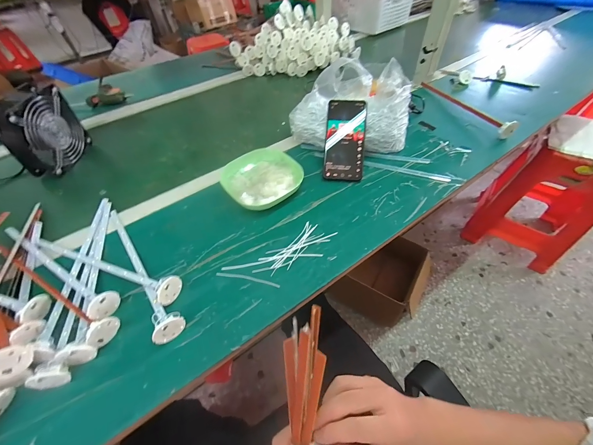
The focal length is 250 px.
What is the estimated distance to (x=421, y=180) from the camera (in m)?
0.50

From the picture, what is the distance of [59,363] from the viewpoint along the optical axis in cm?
30.4

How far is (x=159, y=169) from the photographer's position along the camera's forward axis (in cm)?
56.7

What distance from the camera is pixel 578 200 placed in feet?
3.45

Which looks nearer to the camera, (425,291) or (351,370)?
(351,370)

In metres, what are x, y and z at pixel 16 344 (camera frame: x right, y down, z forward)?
(-0.340, 0.147, 0.309)

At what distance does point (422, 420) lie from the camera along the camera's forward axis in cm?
26.8

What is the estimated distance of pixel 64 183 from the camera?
577 mm

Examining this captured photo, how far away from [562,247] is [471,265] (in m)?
0.34

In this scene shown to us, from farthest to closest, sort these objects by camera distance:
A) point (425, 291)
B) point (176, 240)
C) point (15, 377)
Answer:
point (425, 291), point (176, 240), point (15, 377)

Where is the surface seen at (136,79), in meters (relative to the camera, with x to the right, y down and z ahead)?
(-0.640, -0.572, 1.018)

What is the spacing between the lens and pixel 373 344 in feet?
3.30

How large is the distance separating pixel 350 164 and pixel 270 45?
1.948 ft

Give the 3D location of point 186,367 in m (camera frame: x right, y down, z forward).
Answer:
(-0.136, 0.179, 0.315)

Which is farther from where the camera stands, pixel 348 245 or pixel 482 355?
pixel 482 355

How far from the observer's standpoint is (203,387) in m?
0.94

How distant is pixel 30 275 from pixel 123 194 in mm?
196

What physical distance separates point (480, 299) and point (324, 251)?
3.470 ft

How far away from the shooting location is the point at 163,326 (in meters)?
0.32

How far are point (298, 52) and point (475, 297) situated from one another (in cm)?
119.7

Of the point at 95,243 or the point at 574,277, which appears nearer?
the point at 95,243

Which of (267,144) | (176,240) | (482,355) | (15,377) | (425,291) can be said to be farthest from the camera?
(425,291)

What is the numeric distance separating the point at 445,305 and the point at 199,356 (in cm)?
109.1
